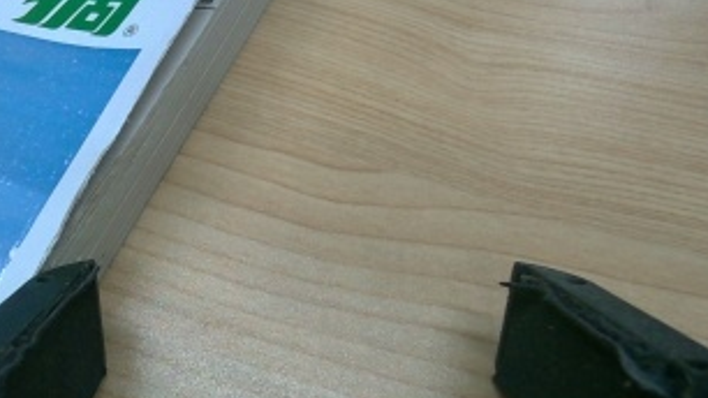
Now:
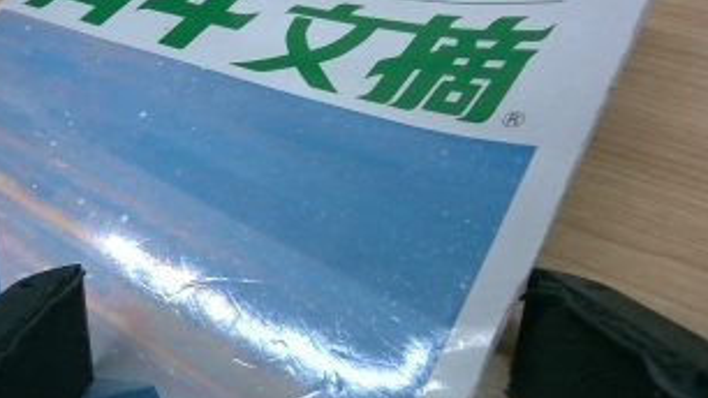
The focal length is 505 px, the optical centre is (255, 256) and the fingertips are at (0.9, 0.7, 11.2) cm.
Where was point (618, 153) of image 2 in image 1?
[254, 77]
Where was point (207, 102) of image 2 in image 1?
out of view
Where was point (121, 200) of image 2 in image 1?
out of view
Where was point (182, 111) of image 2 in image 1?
out of view
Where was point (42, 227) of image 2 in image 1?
out of view
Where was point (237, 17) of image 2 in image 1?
out of view
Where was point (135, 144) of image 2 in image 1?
out of view
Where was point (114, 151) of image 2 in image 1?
out of view
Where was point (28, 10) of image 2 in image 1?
out of view
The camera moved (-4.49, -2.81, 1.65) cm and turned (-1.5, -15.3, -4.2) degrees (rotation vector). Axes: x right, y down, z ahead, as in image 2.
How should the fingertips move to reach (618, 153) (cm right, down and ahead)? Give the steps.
Same point in image 1: (254, 77)
Lens distortion: small
With the camera's turn undone = (254, 77) rotated by (1.5, 15.3, 4.2) degrees = (407, 60)
Parallax in x = 407 - 618 = -211 px
Pixels from centre = 407 - 255 = 152 px
Depth = (focal length * move right - pixels from centre * move ahead) / parallax = (505 * (-4.49) - 152 * 1.65) / (-211) = (-2267.45 - 250.8) / (-211) = -2518.25 / (-211) = 11.9 cm
Right of the camera = (x - centre x) * depth / focal length = (618 - 255) * 11.9 / 505 = 8.6 cm
Down from the camera = (y - centre y) * depth / focal length = (153 - 256) * 11.9 / 505 = -2.4 cm
From the fingertips = (right, down, depth) - fingertips = (8.6, -2.4, 11.9) - (0.9, 0.7, 11.2) = (7.7, -3.1, 0.7) cm
Between the fingers? no
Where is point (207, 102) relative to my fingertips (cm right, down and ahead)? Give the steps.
Same point in image 1: out of view, so can't triangulate
Depth by eye: about 12.7 cm
Right of the camera = (x - centre x) * depth / focal length = (207 - 255) * 12.7 / 505 = -1.2 cm
Down from the camera = (y - centre y) * depth / focal length = (102 - 256) * 12.7 / 505 = -3.9 cm
From the fingertips = (right, down, depth) - fingertips = (-1.2, -3.9, 12.7) - (0.9, 0.7, 11.2) = (-2.1, -4.6, 1.5) cm
Between the fingers? no
